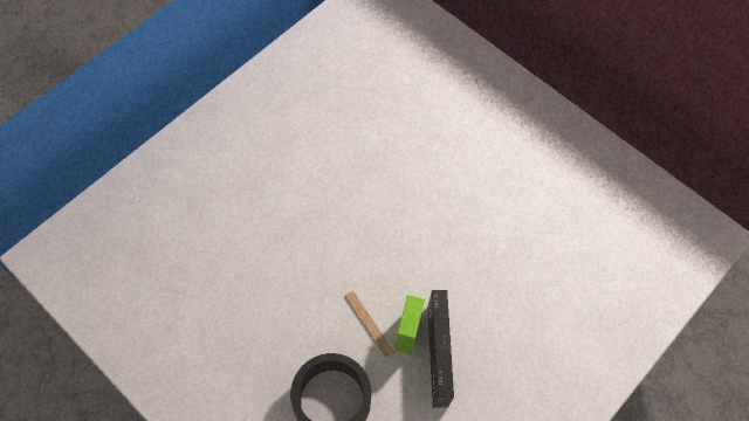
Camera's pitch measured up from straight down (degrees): 26 degrees
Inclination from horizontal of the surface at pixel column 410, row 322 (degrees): 0 degrees
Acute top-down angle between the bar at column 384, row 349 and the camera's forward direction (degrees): 36 degrees
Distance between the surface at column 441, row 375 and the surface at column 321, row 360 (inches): 5.6 in
